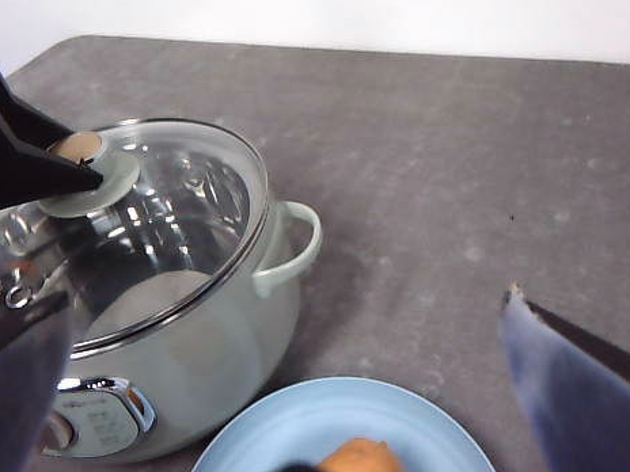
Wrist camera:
I'm the arm. In my wrist camera, how far is the steamer seen at (212, 369) above or below where I'm pointing (cm)?
17.5 down
The steamer seen at (212, 369) on the left side of the tool? Write 1 for yes and 0 for no.
1
Project the fingertip-to-steamer seen at (212, 369) vector onto the approach axis: how long is it (cm)?
20.5
